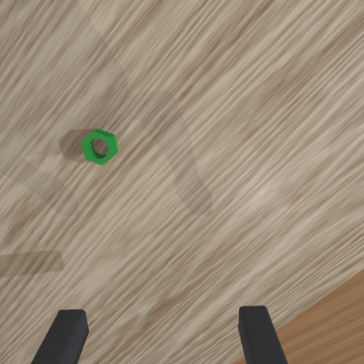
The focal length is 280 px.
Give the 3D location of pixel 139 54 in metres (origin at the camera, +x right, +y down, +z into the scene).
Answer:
(-0.021, -0.063, 0.139)

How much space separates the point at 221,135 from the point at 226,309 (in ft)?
0.388

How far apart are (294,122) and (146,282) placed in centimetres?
13.2

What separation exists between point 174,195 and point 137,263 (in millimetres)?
53

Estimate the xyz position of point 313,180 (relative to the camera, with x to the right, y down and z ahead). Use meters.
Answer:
(0.074, -0.001, 0.159)

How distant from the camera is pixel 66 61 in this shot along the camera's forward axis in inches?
5.53

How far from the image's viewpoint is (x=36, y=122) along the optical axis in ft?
0.496

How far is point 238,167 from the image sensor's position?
0.517 ft

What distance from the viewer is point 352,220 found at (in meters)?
0.167

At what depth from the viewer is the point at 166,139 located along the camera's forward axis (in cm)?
15.3

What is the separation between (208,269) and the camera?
0.181 meters

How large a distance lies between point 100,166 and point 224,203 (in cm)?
7.4

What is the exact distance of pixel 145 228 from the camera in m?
0.172

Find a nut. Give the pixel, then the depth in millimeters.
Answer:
[91, 150], 151 millimeters

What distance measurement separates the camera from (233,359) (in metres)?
0.207
